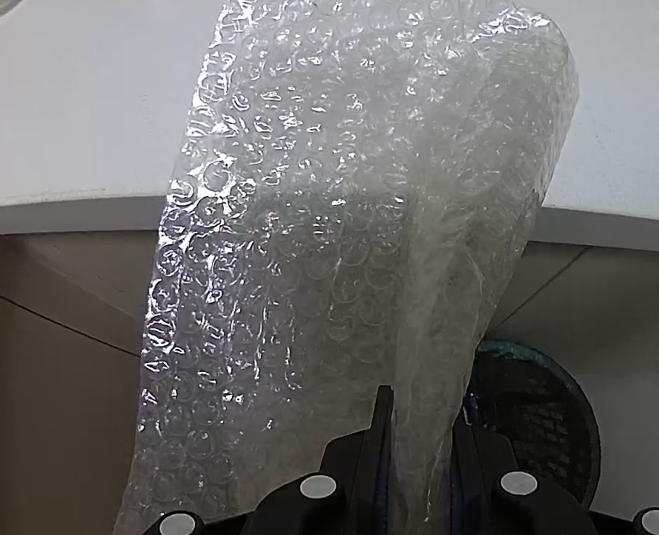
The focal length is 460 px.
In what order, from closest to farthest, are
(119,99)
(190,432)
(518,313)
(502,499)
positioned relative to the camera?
(502,499) < (190,432) < (119,99) < (518,313)

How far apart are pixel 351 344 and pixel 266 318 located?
2.9cm

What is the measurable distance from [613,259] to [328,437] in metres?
0.247

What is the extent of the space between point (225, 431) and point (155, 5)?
0.883ft

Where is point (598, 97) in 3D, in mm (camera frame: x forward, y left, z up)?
(199, -138, 94)

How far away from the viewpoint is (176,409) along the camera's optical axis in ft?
0.453

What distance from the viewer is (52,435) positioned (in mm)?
347

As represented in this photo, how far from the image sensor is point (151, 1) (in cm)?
25.6

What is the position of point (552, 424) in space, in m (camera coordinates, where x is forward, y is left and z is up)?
(0.502, -0.278, -0.201)

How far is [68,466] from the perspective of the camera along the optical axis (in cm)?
36.3

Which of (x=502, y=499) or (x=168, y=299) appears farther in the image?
(x=168, y=299)

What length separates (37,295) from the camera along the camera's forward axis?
0.342 metres

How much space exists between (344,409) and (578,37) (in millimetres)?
246

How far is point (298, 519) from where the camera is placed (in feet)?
0.219

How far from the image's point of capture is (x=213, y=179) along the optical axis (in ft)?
0.522

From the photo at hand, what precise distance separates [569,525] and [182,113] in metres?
0.227

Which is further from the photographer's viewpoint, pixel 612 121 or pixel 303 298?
pixel 612 121

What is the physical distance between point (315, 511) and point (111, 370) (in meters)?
0.476

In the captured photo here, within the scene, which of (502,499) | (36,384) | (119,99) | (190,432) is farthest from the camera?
(36,384)

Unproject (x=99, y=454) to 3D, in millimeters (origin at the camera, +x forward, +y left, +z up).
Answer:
(425, 263, -195)

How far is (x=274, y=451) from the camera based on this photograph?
12.8cm

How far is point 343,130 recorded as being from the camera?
15.6 centimetres

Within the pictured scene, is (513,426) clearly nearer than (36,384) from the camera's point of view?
No
